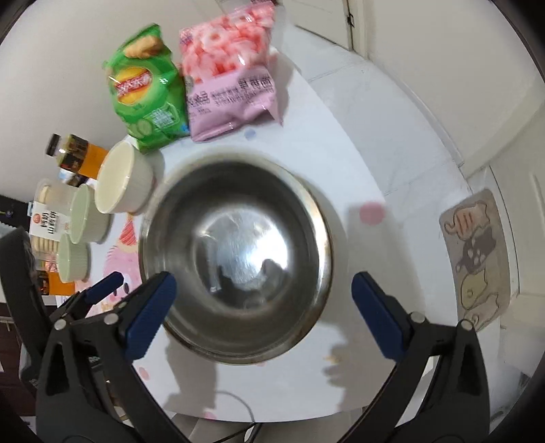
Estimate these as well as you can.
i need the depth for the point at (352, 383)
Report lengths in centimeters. 15.1
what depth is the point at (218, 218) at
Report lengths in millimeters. 238
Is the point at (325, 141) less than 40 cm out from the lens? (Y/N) Y.
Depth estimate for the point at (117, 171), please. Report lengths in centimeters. 29.5
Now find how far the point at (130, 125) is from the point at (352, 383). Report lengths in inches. 17.2
